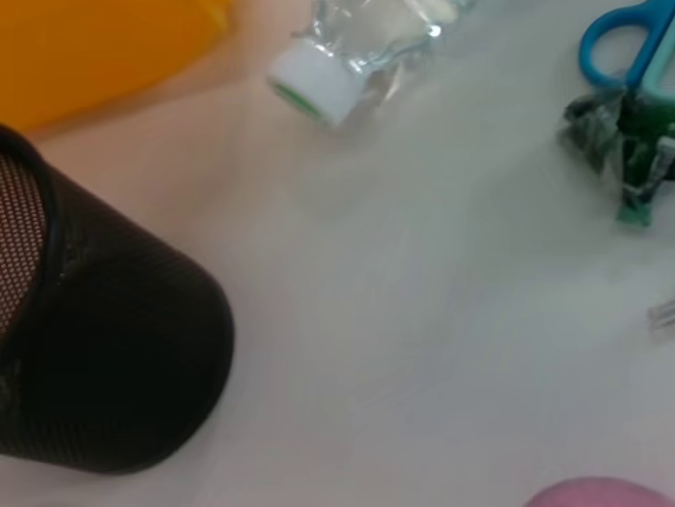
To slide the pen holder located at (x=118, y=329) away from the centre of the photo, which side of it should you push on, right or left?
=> right
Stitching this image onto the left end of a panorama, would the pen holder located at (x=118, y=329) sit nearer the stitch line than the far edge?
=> no
